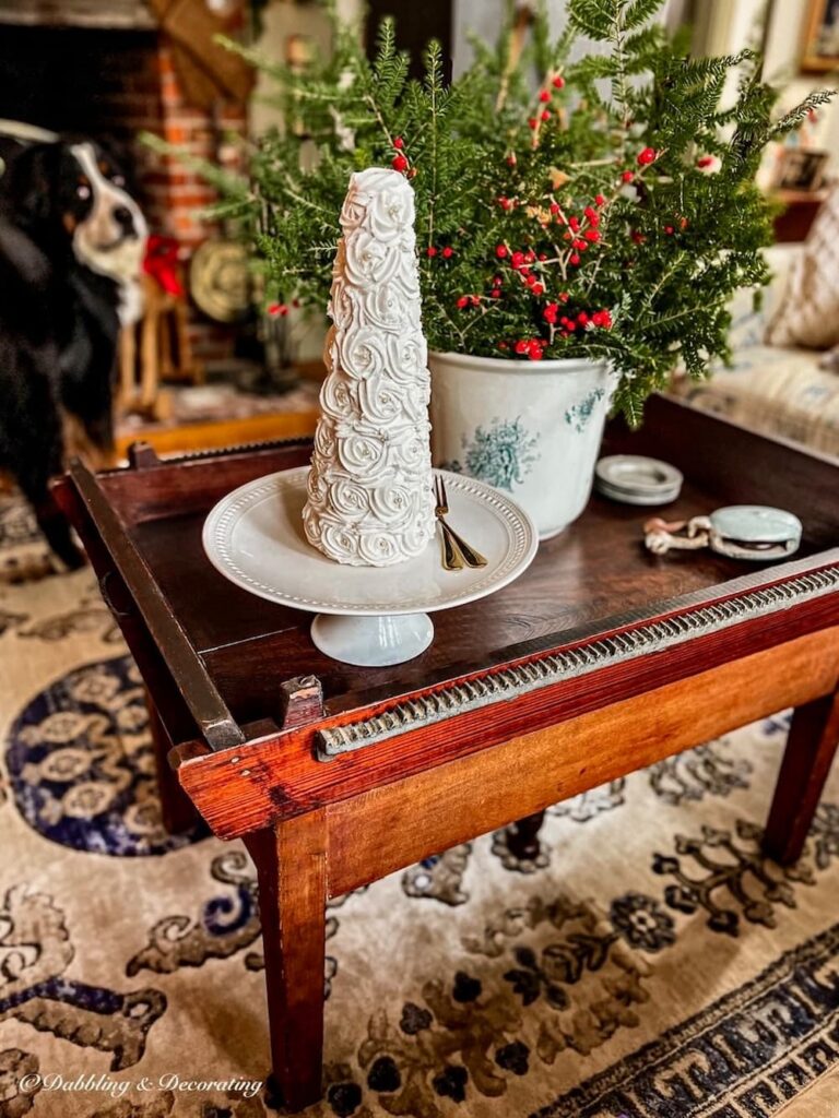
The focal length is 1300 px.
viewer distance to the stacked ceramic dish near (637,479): 1484 mm.
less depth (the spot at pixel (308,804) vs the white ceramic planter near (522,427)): The spot at pixel (308,804).
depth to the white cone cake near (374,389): 1066 mm.
